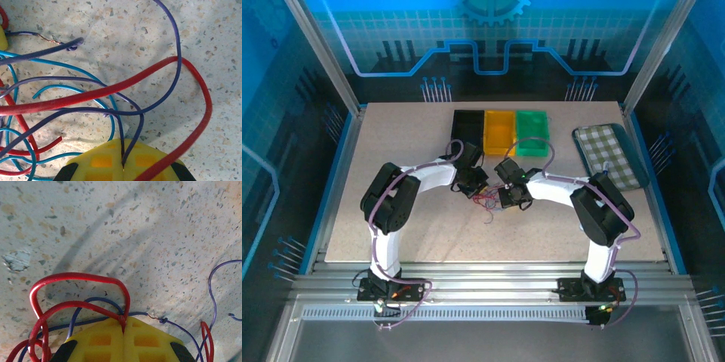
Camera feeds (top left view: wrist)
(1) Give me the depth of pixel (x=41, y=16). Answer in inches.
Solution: 3.5
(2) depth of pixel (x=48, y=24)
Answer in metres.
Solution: 0.089
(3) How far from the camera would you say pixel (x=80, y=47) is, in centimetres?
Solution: 8.9
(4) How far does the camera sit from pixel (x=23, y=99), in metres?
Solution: 0.096
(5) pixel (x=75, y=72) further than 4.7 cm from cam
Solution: Yes.
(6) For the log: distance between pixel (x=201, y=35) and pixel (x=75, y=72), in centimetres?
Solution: 7.7
